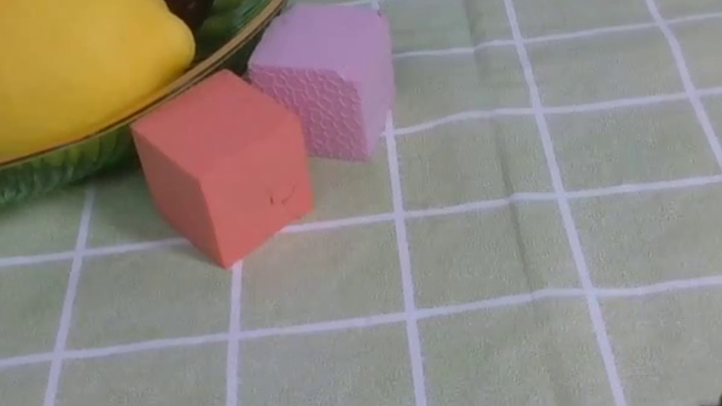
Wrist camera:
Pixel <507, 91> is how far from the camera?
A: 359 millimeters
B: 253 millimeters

A

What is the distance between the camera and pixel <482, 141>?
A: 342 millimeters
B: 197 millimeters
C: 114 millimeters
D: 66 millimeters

A

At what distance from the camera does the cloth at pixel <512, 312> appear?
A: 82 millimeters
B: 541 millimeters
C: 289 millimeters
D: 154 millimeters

C

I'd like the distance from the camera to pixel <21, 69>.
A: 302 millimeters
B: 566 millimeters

A

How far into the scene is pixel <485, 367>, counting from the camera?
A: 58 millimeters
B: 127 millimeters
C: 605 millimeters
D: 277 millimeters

D

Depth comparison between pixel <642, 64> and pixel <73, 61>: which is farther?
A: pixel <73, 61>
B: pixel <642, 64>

B

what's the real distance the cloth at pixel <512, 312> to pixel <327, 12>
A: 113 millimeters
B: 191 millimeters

A

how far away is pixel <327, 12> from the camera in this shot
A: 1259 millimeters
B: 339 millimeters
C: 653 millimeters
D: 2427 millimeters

B

